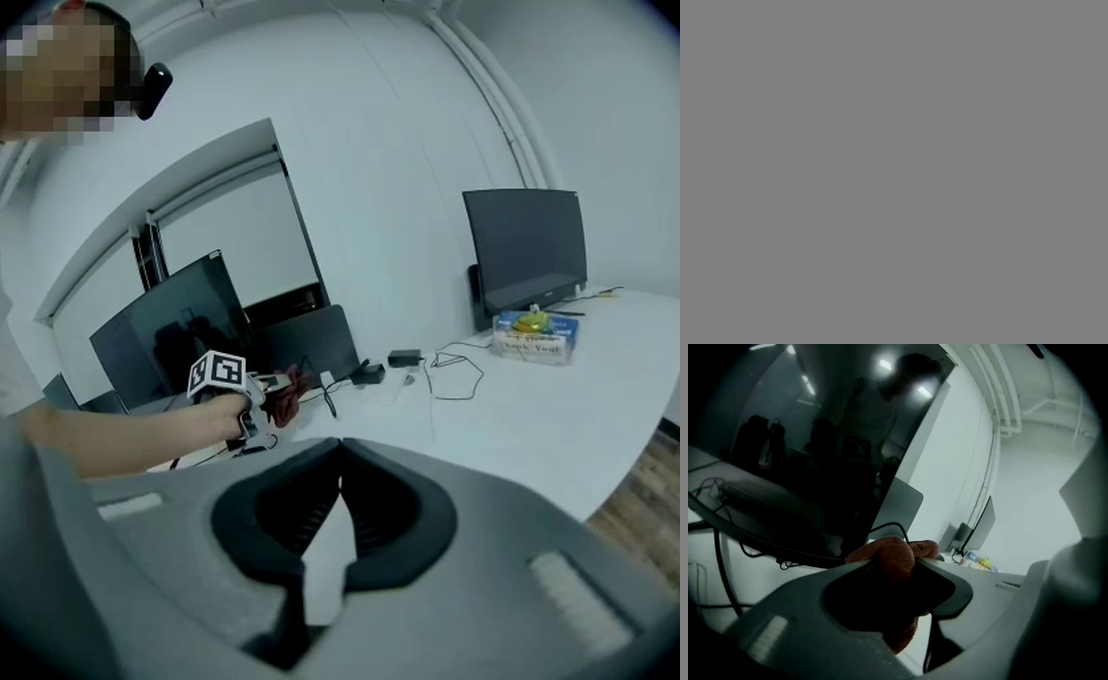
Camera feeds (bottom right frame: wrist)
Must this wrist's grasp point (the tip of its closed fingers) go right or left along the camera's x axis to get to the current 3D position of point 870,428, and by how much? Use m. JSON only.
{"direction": "left", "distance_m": 0.028}

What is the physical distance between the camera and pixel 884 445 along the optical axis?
0.233 feet

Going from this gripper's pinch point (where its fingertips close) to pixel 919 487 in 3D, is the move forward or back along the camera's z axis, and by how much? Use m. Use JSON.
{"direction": "forward", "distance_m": 0.314}

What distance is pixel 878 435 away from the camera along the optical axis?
65 millimetres

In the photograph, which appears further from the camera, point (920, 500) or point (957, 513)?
point (957, 513)

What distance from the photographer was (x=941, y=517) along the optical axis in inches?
24.37

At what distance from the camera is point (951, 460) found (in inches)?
19.69

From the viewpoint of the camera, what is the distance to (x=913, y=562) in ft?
0.277

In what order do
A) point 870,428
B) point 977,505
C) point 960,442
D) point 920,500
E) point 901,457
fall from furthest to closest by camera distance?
point 977,505 → point 960,442 → point 920,500 → point 901,457 → point 870,428

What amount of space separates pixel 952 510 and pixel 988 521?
0.300 m

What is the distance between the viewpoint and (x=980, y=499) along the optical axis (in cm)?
101.7

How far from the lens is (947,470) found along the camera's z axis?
51.0cm

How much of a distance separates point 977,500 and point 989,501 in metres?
0.748

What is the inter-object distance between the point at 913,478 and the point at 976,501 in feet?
3.700

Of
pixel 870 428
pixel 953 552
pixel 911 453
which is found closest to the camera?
pixel 870 428

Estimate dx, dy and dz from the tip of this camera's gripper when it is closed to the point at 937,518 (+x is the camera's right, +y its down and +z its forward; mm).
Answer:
(244, -4, 484)

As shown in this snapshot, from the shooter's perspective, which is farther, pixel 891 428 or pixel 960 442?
pixel 960 442

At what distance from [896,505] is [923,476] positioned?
0.221 meters

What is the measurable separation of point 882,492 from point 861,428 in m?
0.054

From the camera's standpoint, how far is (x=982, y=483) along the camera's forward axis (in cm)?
100.9

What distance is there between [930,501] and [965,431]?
621mm

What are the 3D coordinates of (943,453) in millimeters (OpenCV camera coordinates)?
(246, -298, 451)

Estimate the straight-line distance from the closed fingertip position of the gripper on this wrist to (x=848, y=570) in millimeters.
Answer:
65

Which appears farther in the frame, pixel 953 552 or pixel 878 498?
pixel 953 552

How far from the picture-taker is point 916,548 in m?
0.101

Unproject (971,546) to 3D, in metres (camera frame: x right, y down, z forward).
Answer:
(0.521, 0.254, 0.576)

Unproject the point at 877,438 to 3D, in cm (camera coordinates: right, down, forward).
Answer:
(-1.5, -5.6, 6.6)
